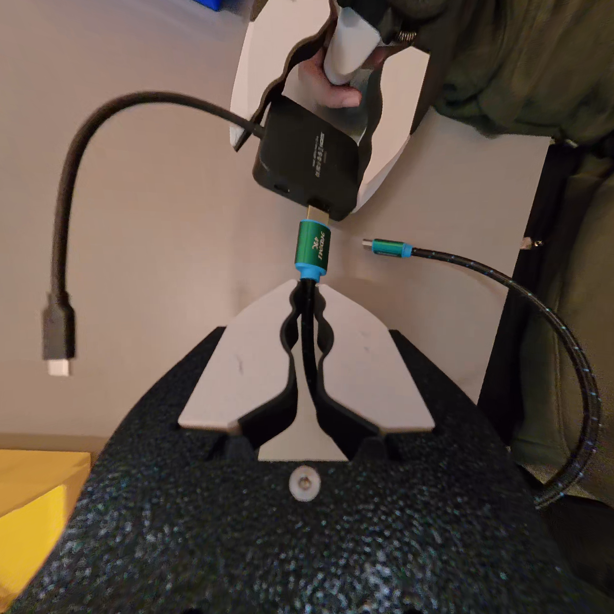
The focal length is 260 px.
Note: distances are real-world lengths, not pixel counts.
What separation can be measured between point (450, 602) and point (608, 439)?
0.29 metres

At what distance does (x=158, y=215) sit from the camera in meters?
0.25

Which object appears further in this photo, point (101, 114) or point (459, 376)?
point (459, 376)

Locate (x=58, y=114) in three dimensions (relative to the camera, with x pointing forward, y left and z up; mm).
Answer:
(240, 232, 180)

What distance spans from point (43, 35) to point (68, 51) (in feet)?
0.09

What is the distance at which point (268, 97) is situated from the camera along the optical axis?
0.463 ft

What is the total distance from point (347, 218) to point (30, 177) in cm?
30.3

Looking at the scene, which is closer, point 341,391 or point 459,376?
point 341,391

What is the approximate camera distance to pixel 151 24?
0.778ft

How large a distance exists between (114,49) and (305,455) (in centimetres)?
42.8

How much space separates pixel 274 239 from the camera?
0.25 m

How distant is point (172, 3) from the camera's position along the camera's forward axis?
0.776ft

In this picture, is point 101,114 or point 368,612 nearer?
point 368,612

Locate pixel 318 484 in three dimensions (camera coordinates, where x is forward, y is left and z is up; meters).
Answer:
(0.050, -0.002, -0.034)

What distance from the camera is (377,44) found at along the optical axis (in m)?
0.16

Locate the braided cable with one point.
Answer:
(307, 332)

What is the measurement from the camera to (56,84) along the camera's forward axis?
239 mm

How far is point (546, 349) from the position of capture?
0.819ft
